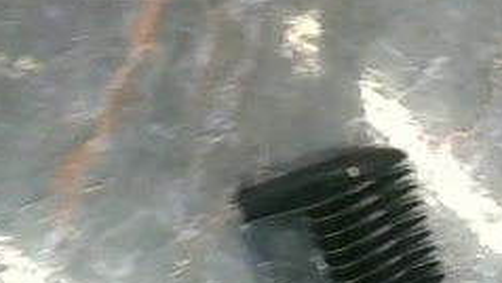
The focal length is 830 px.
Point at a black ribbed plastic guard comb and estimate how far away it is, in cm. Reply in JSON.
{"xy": [338, 243], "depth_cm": 22.6}
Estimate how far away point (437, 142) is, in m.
0.230
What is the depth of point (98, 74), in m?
0.221
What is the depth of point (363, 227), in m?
0.226
